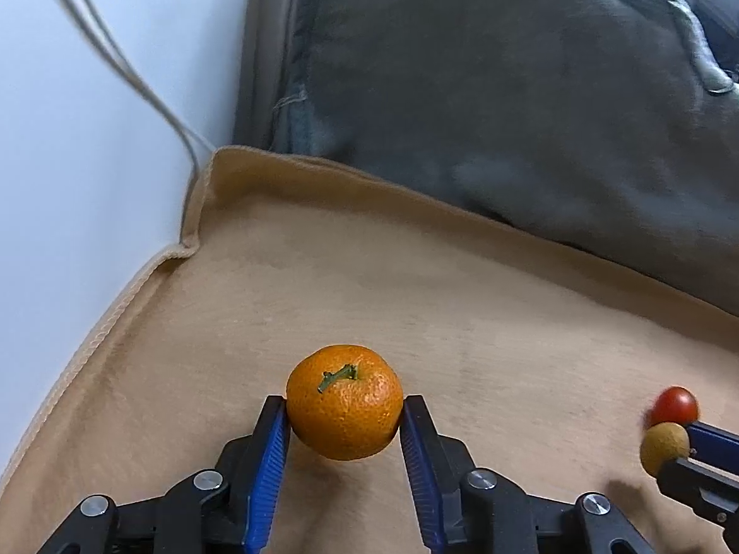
**Question:** Assuming identical actual sizes, which would cover more pixels: the red cherry tomato at pixel (666, 407) or the smooth large orange at pixel (344, 395)?
**Answer:** the smooth large orange

**Question:** If the camera photo were rotated 180 degrees, which side of the red cherry tomato at pixel (666, 407) would the smooth large orange at pixel (344, 395) appear on: right or left?
**Answer:** right

**Question:** From the camera's view, which of the two is not the leftmost: the smooth large orange at pixel (344, 395) or the red cherry tomato at pixel (666, 407)?
**Answer:** the red cherry tomato

